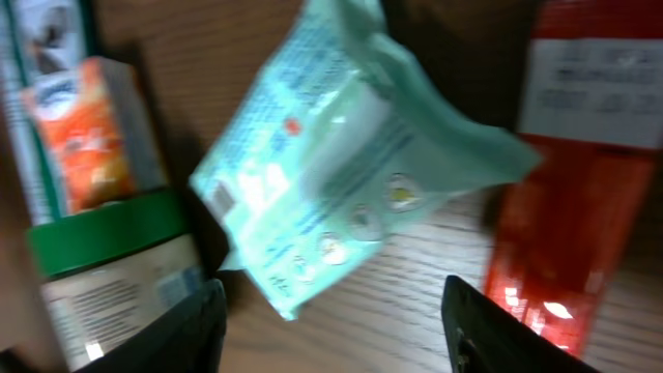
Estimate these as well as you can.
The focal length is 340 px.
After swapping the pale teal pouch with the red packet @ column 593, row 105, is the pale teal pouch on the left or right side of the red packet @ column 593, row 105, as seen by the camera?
right
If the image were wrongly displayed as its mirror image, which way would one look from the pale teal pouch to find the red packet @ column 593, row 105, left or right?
left
